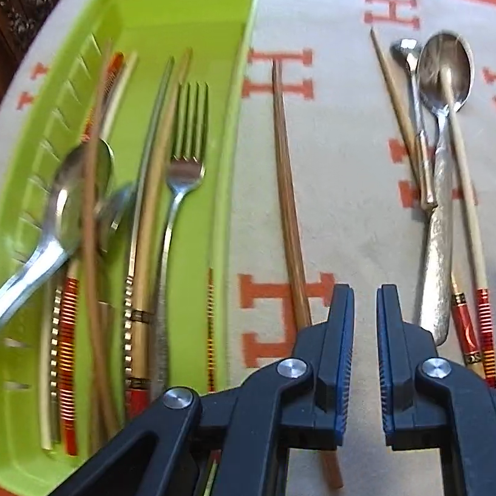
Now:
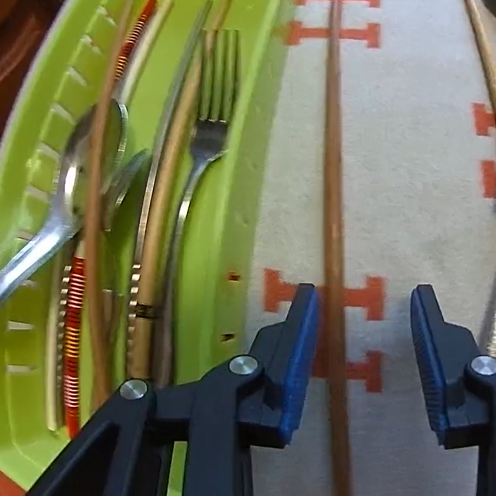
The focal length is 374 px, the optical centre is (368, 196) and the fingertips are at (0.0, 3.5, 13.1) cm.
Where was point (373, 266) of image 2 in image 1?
[324, 265]
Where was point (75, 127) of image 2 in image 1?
[60, 162]
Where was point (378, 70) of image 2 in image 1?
[314, 115]
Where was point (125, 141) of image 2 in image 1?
[112, 173]
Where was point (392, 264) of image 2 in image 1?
[338, 263]
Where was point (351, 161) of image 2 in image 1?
[299, 186]
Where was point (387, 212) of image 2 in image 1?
[330, 223]
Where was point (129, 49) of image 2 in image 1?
[103, 96]
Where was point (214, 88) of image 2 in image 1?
[186, 130]
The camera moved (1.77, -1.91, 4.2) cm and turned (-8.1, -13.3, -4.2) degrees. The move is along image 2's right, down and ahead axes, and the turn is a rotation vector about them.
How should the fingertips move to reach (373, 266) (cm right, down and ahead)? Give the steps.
Match in image 1: (324, 265)
Lens distortion: small
Corrected for the turn = (324, 265) rotated by (8.1, 13.3, 4.2) degrees = (408, 211)
Shift in y = 211 - 266 = -55 px
Pixels from centre = 211 - 196 = 15 px
Depth = (focal length · move down - pixels from centre · move ahead) / shift = (374 · (-1.91) - 15 · 4.2) / (-55) = (-714.34 - 63) / (-55) = -777.34 / (-55) = 14.1 cm
Right of the camera = (x - centre x) · depth / focal length = (373 - 368) · 14.1 / 374 = 0.2 cm
Down from the camera = (y - centre y) · depth / focal length = (266 - 196) · 14.1 / 374 = 2.6 cm
From the fingertips = (right, down, depth) - fingertips = (0.2, 2.6, 14.1) - (0.0, 3.5, 13.1) = (0.2, -0.9, 1.0) cm
Between the fingers? maybe
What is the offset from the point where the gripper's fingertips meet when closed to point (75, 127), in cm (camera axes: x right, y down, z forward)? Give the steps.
Match in image 1: (60, 162)
Lens distortion: significant, but it mostly cancels in the depth
Corrected for the turn = (60, 162) rotated by (8.1, 13.3, 4.2) degrees = (183, 99)
Shift in x = 183 - 75 = 108 px
Pixels from centre = 183 - 368 = -185 px
Depth = (focal length · move right - pixels from centre · move ahead) / shift = (374 · 1.77 - (-185) · 4.2) / 108 = (661.98 - (-777)) / 108 = 1438.98 / 108 = 13.3 cm
Right of the camera ≈ -13.7 cm
Down from the camera ≈ -3.2 cm
From the fingertips = (right, down, depth) - fingertips = (-13.7, -3.2, 13.3) - (0.0, 3.5, 13.1) = (-13.7, -6.7, 0.2) cm
Between the fingers? no
